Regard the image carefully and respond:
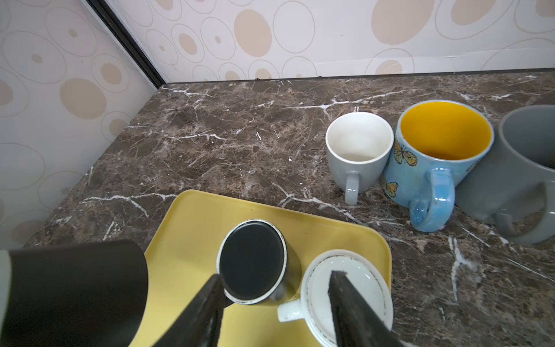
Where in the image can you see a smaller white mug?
(318, 288)

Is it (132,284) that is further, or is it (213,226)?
(213,226)

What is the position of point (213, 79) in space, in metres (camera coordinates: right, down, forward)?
(-0.217, -0.294, 0.665)

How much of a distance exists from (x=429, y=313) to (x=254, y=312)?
0.691ft

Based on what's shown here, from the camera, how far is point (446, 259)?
9.53 inches

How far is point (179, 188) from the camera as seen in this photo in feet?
1.374

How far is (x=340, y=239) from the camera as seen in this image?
0.920ft

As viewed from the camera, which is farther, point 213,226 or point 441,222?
point 213,226

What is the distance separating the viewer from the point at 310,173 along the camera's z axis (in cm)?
35.7

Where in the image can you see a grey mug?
(516, 168)

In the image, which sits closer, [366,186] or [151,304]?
[366,186]

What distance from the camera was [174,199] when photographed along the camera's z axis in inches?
16.01

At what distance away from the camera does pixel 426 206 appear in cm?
24.9

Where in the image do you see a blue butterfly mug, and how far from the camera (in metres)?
(432, 168), 0.200 metres

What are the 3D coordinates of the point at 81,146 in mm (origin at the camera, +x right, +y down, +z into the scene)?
(-573, -69, 568)

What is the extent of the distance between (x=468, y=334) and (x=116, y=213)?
606 millimetres

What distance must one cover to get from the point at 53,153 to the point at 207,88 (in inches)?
17.30

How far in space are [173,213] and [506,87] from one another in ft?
2.141

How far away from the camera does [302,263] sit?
0.279m

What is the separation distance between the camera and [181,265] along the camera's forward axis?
323mm
